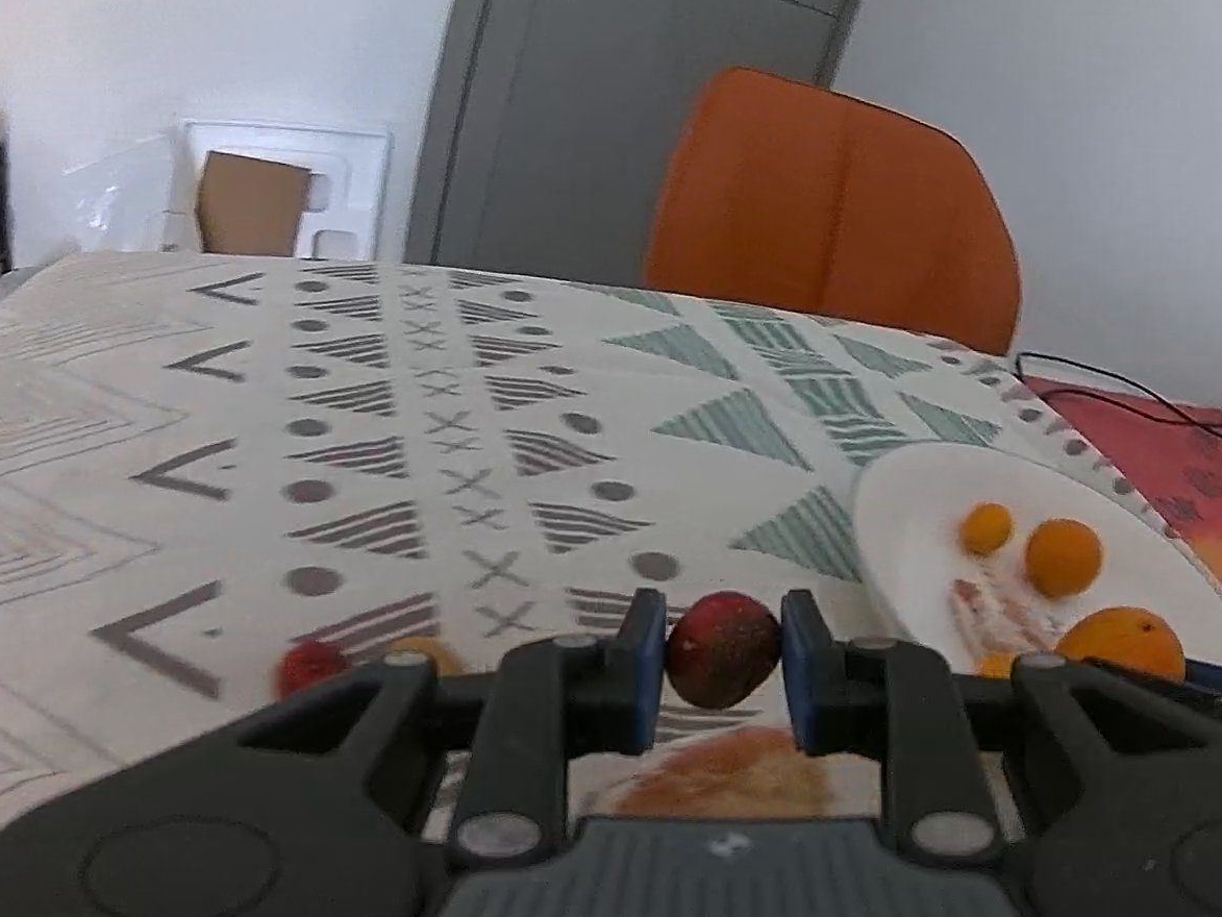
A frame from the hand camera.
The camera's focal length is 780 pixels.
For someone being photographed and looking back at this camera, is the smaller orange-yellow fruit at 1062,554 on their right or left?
Left

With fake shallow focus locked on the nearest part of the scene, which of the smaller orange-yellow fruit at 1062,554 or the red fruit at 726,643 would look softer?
The smaller orange-yellow fruit

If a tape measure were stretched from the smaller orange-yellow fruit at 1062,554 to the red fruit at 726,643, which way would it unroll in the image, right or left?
Left

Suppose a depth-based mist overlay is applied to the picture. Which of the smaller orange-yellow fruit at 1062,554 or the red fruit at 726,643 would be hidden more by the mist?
The smaller orange-yellow fruit

